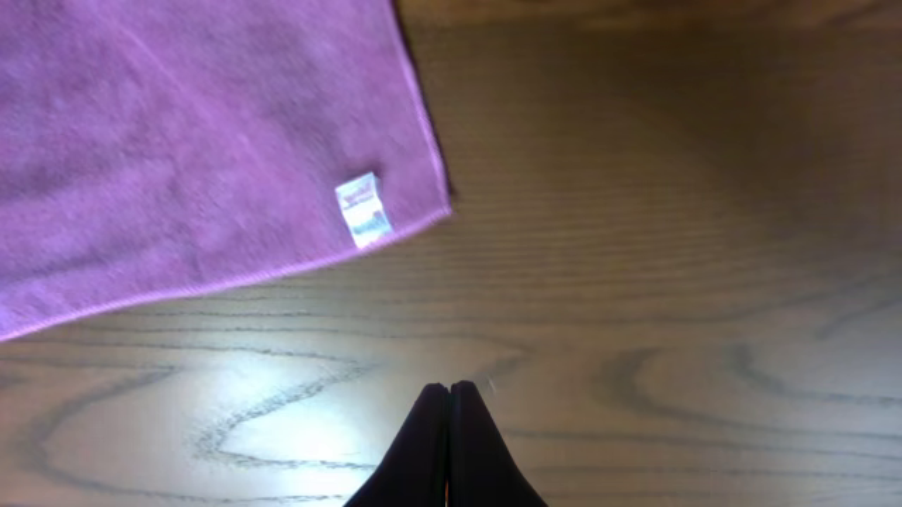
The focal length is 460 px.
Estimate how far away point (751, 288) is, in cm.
26.6
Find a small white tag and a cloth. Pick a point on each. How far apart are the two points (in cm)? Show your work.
Small white tag: pixel (358, 192), depth ≈ 24.0 cm
Cloth: pixel (199, 111), depth ≈ 23.0 cm
Offset across the image ≈ 8.8 cm
Depth offset = 24.0 − 23.0 = 1.0 cm
Total distance = √(offset across the image² + depth offset²) = √(8.8² + 1.0²) = 8.9 cm
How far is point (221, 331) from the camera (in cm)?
24.9
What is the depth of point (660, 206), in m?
0.258
